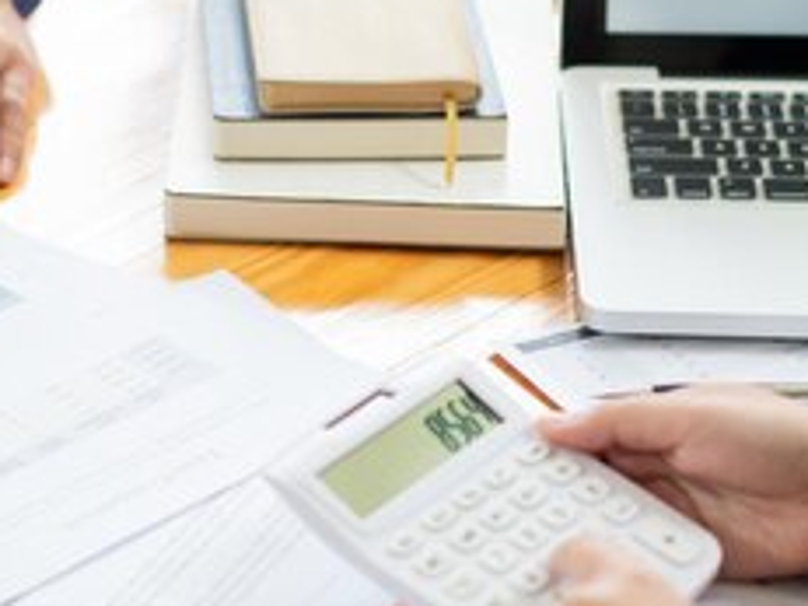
Q: Work out whether the brown book near <355, 15> or the white calculator near <473, 509> is the more distant one.
A: brown book
